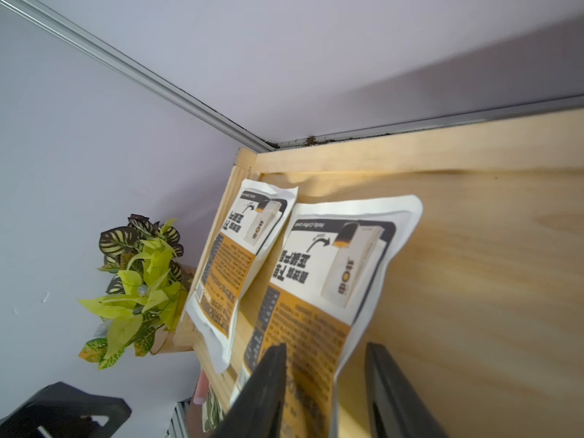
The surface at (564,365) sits 61 mm from the camera.
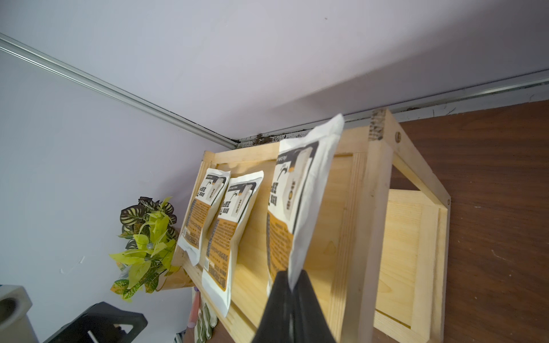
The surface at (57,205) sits 556 mm from the camera.
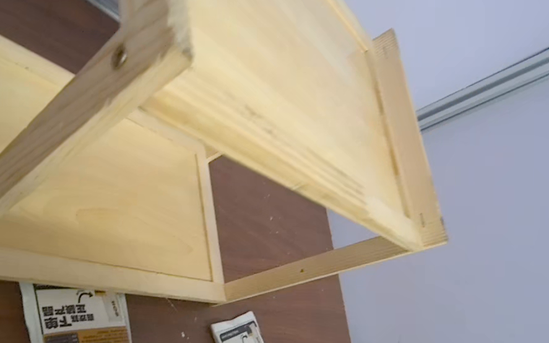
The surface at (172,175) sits 429 mm from the camera.
